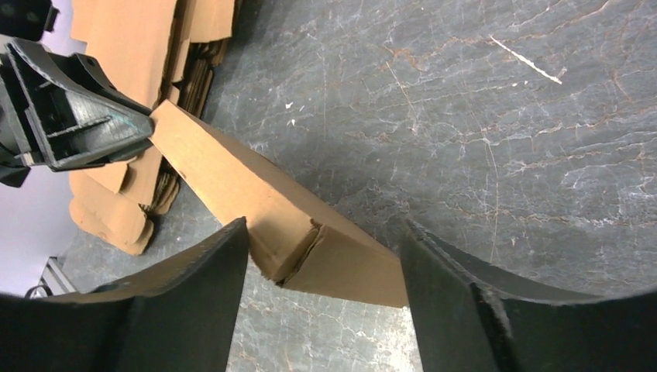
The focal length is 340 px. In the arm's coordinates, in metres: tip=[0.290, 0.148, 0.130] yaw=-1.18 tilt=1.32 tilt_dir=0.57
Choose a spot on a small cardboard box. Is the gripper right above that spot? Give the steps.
Small cardboard box: at (315, 253)
Going straight down, the gripper lands at: (323, 224)
Error right in the picture ~ 0.001 m
Error up in the picture ~ -0.014 m
Picture right, in the arm's axes = (cos(yaw), sin(yaw)) = (cos(-1.18), sin(-1.18)) = (0.381, -0.925)
Picture up, in the arm's axes = (-sin(yaw), cos(yaw)) = (0.925, 0.381)
Move = error right * picture right + error up * picture up = 0.001 * (0.381, -0.925) + (-0.014) * (0.925, 0.381) = (-0.013, -0.006) m
Target = tip + move = (0.290, 0.148) + (-0.013, -0.006) = (0.277, 0.142) m
Length of the move = sqrt((-0.013)**2 + (-0.006)**2) = 0.014 m
Lined up (within 0.02 m)? 0.014 < 0.02, so yes
